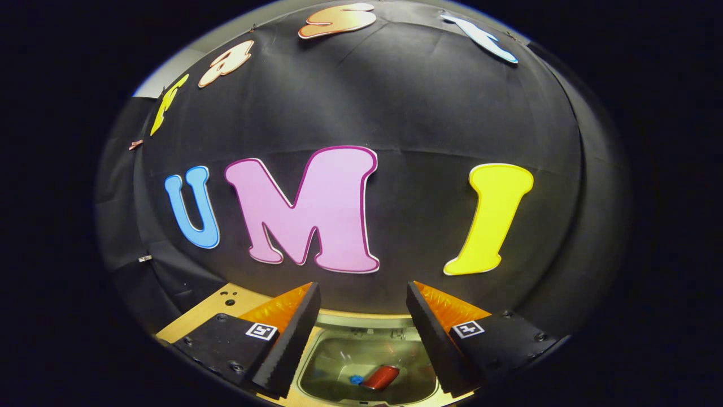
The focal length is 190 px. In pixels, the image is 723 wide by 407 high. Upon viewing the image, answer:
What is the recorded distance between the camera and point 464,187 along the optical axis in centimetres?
28.4

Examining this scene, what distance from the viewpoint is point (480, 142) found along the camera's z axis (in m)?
0.249

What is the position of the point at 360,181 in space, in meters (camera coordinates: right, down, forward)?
(-0.002, -0.055, 0.306)

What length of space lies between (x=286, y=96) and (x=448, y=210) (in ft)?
1.295

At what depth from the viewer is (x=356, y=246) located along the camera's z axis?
1.180 ft

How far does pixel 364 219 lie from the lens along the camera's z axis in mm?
333

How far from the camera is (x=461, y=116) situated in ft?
0.784

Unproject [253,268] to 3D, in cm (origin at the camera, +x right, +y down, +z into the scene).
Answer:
(-33.6, 20.8, 46.8)

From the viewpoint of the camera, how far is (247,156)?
1.028ft

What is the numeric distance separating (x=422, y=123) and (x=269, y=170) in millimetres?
297

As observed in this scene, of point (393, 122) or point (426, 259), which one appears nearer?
point (393, 122)

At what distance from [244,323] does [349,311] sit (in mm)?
537

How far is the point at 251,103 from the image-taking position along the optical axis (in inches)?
10.55

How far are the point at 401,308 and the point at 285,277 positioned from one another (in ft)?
1.172

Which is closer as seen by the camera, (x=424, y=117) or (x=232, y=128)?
(x=424, y=117)

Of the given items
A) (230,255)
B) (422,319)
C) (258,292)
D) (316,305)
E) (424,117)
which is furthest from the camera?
(258,292)

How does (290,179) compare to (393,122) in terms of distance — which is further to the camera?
(290,179)

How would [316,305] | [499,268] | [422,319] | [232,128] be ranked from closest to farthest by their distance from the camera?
[422,319] < [316,305] < [232,128] < [499,268]

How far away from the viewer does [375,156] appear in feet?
0.941

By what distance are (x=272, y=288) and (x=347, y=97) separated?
2.163ft

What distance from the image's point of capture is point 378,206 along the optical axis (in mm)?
321

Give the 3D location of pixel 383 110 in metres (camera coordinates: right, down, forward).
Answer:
(0.038, -0.187, 0.258)

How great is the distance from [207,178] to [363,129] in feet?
1.352
